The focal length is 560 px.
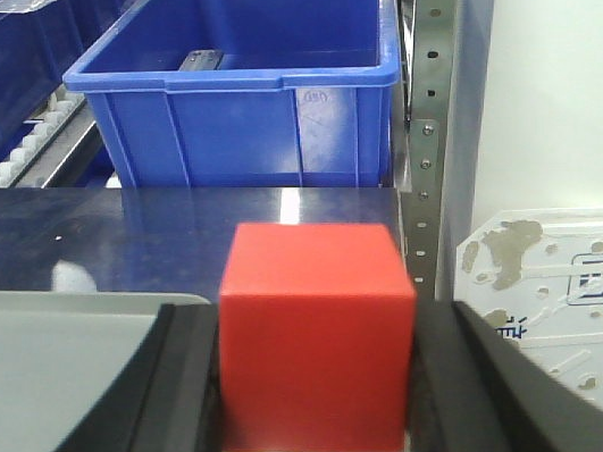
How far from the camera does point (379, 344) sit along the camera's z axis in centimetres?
9.7

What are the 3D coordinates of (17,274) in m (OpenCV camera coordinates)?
(-0.253, 0.042, 0.518)

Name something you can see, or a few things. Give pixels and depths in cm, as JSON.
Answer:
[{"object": "red block", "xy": [316, 333], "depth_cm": 9.4}, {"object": "grey tray", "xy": [39, 366], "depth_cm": 40.8}, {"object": "steel tabletop", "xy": [118, 242], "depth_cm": 54.9}]

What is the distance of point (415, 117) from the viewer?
0.69m

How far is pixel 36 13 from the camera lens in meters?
0.87

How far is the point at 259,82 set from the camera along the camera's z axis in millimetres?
532

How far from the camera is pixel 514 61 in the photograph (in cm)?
73.9

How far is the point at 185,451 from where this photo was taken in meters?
0.09

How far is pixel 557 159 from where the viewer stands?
80.5cm

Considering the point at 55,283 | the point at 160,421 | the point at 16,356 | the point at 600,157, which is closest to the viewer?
the point at 160,421

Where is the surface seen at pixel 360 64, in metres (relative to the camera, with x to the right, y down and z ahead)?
(0.099, -0.271, 0.932)

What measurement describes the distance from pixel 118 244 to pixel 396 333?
48.8cm

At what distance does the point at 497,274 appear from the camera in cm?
90.5

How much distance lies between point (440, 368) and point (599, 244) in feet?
2.88

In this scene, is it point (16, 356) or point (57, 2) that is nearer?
point (16, 356)

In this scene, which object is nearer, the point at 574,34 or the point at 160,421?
the point at 160,421

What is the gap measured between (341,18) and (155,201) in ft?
1.70

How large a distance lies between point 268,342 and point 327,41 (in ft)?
3.10
